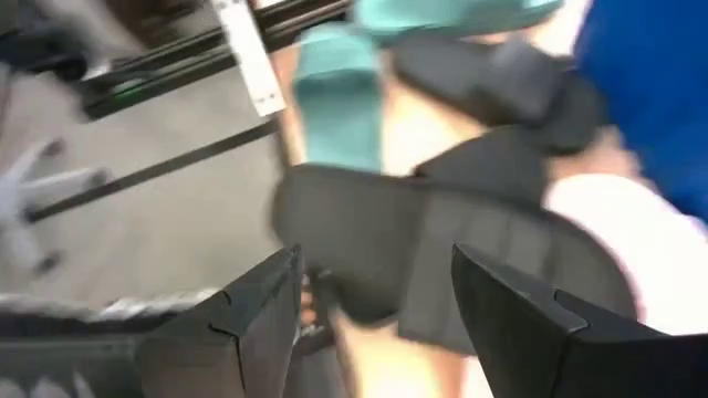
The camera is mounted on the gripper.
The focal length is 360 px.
the black slide at 377,226 less than 33 cm from the end effector fingertips

yes

